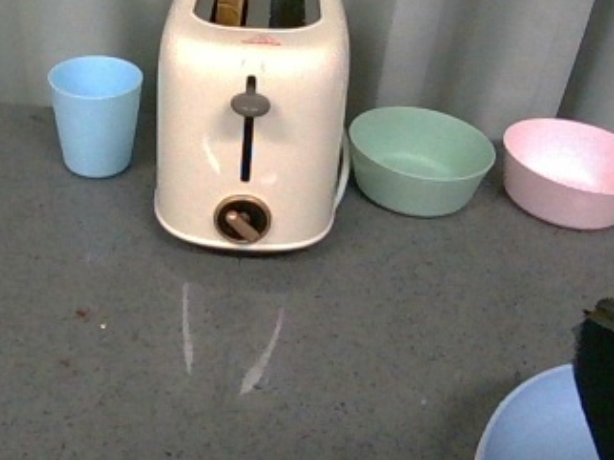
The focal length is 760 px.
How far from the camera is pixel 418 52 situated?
2.308 feet

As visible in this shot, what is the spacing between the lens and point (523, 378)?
1.636 feet

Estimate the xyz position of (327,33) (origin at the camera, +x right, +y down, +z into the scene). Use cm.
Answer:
(1.3, -12.8, 49.5)

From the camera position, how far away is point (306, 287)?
54.5 cm

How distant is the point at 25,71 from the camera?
0.717 metres

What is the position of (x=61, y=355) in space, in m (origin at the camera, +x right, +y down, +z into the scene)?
(-0.151, 0.078, 0.460)

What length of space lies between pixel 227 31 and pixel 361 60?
261 mm

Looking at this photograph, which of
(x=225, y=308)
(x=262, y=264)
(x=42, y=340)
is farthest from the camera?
(x=262, y=264)

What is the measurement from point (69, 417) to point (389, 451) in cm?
17.8

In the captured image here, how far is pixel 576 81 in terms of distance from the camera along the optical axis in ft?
2.459

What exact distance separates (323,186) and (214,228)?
0.080 metres

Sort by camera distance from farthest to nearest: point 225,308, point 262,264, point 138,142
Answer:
point 138,142 → point 262,264 → point 225,308

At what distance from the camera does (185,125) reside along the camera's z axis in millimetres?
486

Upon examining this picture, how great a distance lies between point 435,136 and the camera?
70.2 cm

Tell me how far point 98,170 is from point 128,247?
97 millimetres

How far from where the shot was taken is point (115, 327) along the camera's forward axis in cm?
48.7

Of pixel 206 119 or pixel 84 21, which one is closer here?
pixel 206 119

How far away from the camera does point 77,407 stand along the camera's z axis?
43.0 centimetres

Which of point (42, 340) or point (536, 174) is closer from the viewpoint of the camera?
point (42, 340)

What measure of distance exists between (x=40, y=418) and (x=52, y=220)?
7.75 inches

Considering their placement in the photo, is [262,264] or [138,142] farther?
[138,142]

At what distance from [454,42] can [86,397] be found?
47.3 cm

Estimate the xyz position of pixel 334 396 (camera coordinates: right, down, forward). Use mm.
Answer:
(15, 97, 466)
